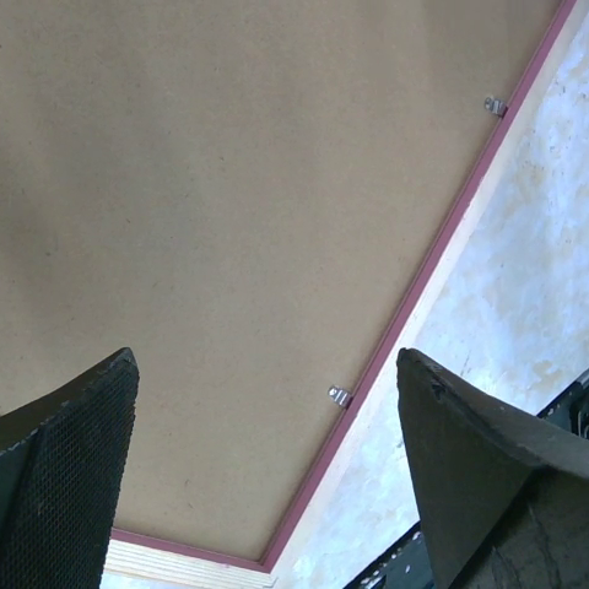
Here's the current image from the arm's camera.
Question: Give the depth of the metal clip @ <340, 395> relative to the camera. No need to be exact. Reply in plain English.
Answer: It's roughly 313 mm from the lens.

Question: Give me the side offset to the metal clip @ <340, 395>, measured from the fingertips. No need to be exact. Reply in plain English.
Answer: Looks like 43 mm to the right.

